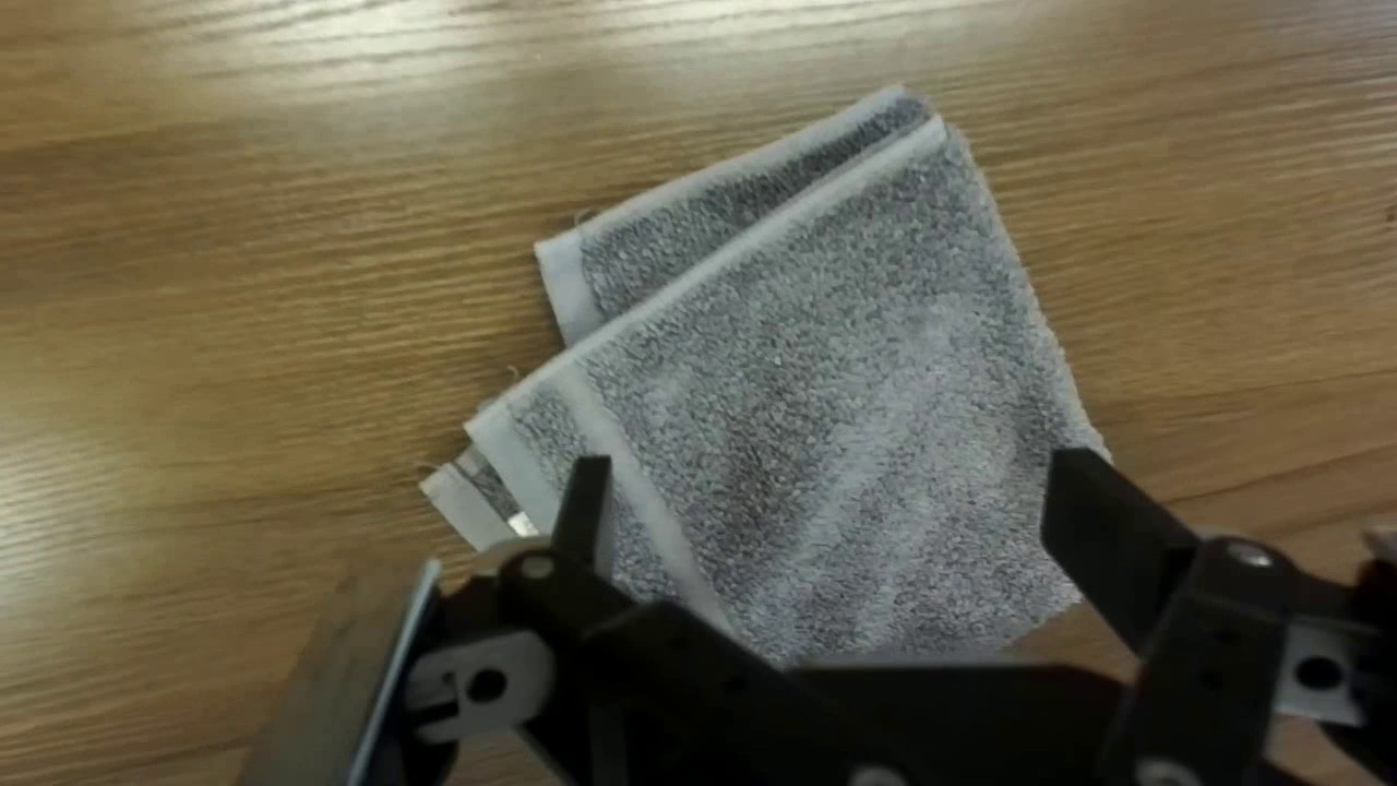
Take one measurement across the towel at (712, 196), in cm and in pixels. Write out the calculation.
True size: about 12.9 cm
Endpoints: (548, 297), (893, 86)
Size in pixels = sqrt((893 - 548)^2 + (297 - 86)^2) = 404 px
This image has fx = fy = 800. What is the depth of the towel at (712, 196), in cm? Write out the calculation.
Depth = focal length * true size / size in pixels = 800 * 12.9 / 404 = 25.5 cm
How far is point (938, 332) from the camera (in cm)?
27.0
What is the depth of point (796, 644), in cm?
29.5
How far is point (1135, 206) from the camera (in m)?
0.285
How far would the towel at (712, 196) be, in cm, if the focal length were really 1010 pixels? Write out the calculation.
Depth = focal length * true size / size in pixels = 1010 * 12.9 / 404 = 32.2 cm
